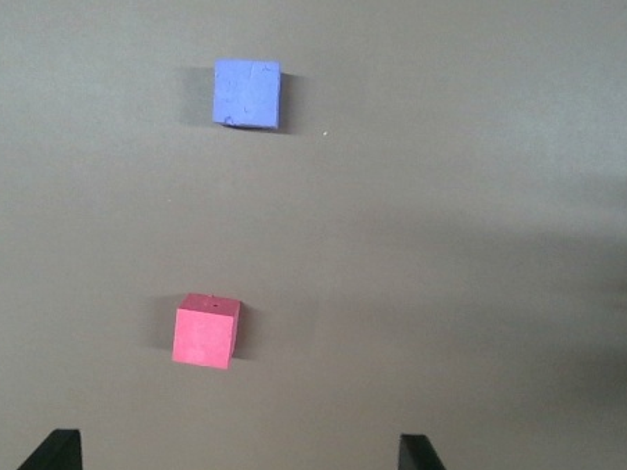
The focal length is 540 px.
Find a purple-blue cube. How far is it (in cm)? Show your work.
Location: (247, 94)
Edges: (244, 128), (248, 60)
Size in pixels = sqrt((248 - 244)^2 + (128 - 60)^2) = 68 px
Actual size: about 6.2 cm
Depth = focal length * actual size / size in pixels = 540 * 6.2 / 68 = 49.2 cm
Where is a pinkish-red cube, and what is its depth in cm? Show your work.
Location: (205, 332)
Edges: (200, 364), (211, 296)
Size in pixels = sqrt((211 - 200)^2 + (364 - 296)^2) = 69 px
Actual size: about 7.5 cm
Depth = focal length * actual size / size in pixels = 540 * 7.5 / 69 = 58.7 cm
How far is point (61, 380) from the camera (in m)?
0.64
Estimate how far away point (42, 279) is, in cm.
61.3
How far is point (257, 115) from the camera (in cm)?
51.2
